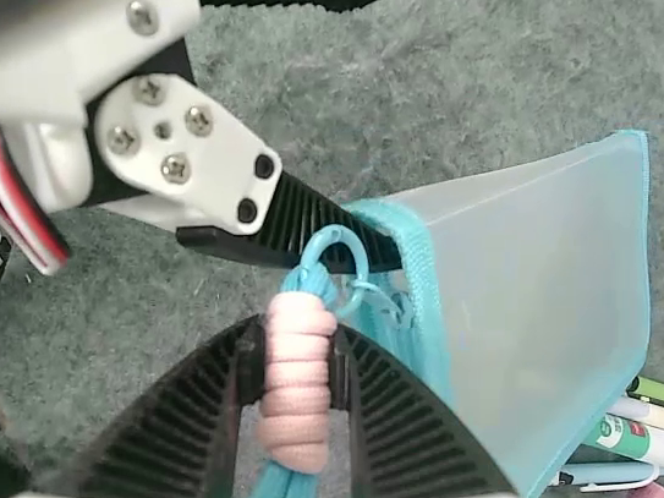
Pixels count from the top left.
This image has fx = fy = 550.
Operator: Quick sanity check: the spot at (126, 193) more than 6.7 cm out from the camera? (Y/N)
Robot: Y.
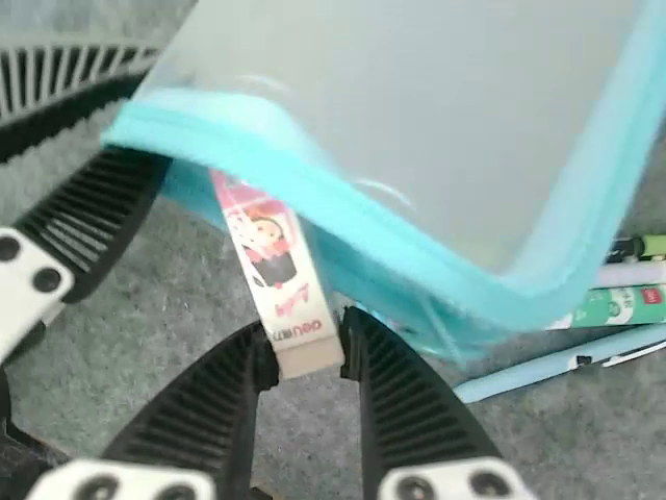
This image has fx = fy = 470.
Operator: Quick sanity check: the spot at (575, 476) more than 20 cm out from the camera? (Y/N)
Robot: Y.
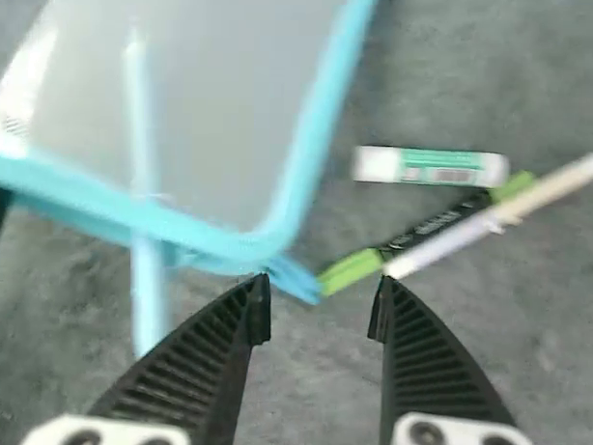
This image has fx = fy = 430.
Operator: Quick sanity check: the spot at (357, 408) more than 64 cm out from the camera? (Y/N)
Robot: N.
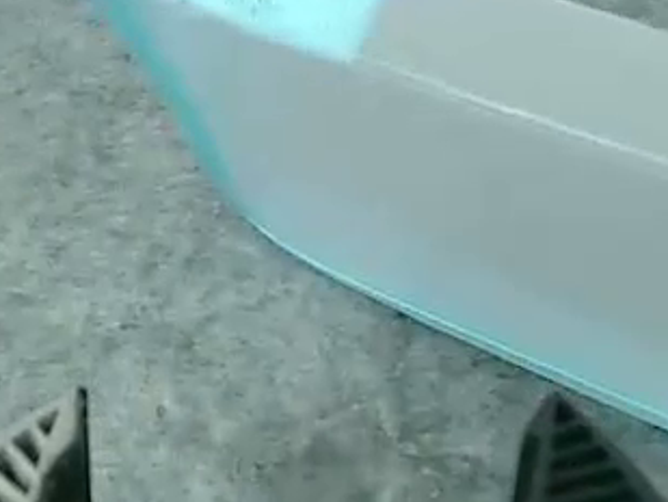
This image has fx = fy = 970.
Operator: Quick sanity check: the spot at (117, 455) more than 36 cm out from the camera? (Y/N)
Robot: N.
